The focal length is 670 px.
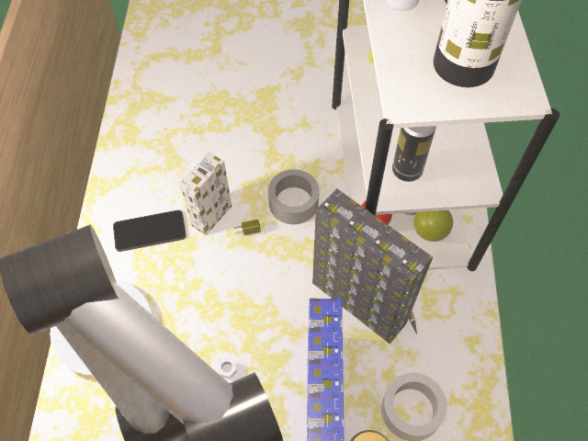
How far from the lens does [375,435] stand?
1.06 meters

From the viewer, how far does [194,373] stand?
708mm

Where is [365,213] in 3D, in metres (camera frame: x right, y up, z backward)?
(0.112, 0.011, -1.055)

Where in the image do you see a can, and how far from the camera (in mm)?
(412, 152), 1054 mm

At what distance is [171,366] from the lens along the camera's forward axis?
2.284 feet

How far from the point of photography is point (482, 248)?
1.24m

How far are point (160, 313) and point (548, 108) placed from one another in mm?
782

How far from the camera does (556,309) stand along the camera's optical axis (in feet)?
7.28

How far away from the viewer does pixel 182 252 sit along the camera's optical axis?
134.6 cm

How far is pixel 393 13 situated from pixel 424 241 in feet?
1.66

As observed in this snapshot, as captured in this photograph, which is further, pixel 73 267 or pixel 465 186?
pixel 465 186

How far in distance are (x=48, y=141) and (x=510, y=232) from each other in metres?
1.58

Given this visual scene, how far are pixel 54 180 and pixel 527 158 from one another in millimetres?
1120

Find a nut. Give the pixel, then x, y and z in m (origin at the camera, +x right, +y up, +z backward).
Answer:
[231, 372], at (-0.114, -0.275, -1.207)

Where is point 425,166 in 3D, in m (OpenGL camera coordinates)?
(0.227, 0.092, -1.148)

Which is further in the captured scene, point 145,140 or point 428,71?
point 145,140

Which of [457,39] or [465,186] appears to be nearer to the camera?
[457,39]

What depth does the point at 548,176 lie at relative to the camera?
247.7cm

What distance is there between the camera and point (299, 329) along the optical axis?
1264mm

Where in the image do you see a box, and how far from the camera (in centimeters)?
(367, 265), 107.2 centimeters
